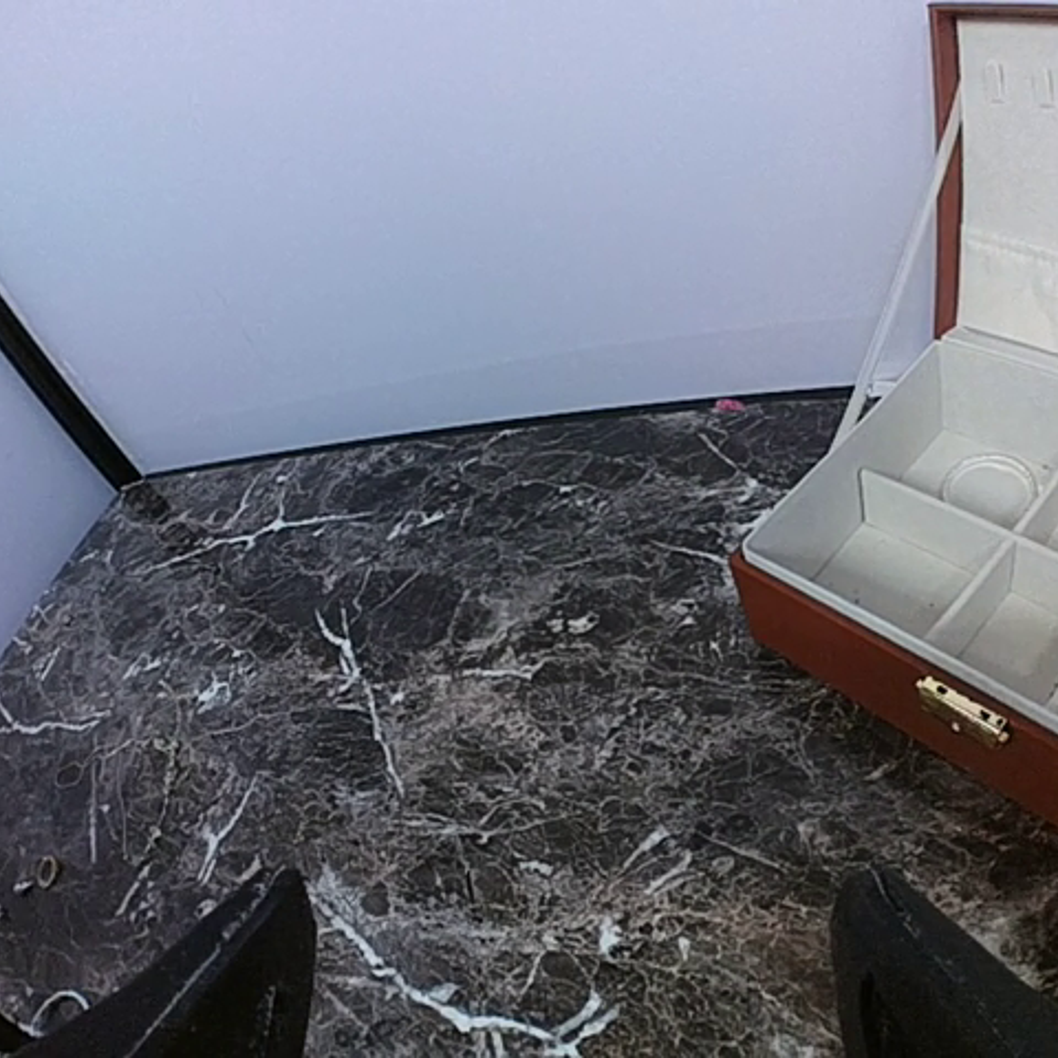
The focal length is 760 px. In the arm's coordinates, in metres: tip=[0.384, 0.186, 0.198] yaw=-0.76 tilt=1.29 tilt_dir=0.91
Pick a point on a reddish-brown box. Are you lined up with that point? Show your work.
Reddish-brown box: at (856, 662)
Where the gripper would land if lowered vertically: (757, 1056)
Error right in the picture ≈ 0.061 m
Error up in the picture ≈ 0.133 m
Picture right, in the arm's axes = (cos(yaw), sin(yaw)) = (cos(-0.76), sin(-0.76)) = (0.725, -0.689)
Picture up, in the arm's axes = (-sin(yaw), cos(yaw)) = (0.689, 0.725)
Move = error right × picture right + error up × picture up = 0.061 × (0.725, -0.689) + 0.133 × (0.689, 0.725) = (0.136, 0.054) m
Goal = tip + move = (0.384, 0.186) + (0.136, 0.054) = (0.520, 0.240) m
Distance to move = √(0.136² + 0.054²) = 0.146 m
Lined up (within 0.02 m)? 0.146 ≥ 0.02, so no
